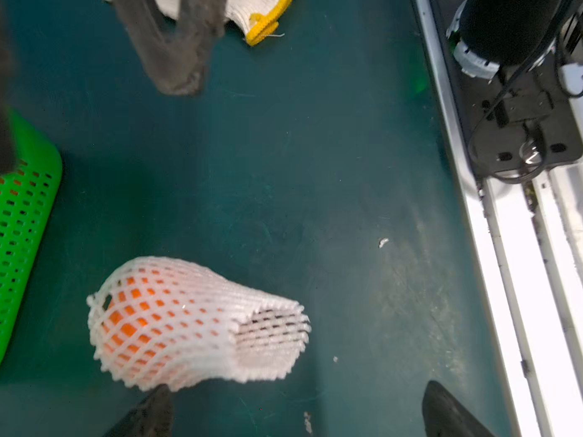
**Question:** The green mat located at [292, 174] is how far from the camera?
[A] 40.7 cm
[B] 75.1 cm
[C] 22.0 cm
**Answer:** C

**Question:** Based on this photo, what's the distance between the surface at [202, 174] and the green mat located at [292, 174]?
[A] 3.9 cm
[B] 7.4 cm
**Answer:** B

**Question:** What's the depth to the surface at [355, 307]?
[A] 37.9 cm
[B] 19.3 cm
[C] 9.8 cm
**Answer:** B

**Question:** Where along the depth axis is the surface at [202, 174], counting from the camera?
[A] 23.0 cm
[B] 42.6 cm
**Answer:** A

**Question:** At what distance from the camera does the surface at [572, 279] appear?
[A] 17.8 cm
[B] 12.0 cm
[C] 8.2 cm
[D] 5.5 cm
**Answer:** A

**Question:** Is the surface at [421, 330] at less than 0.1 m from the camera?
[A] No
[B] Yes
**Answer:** A

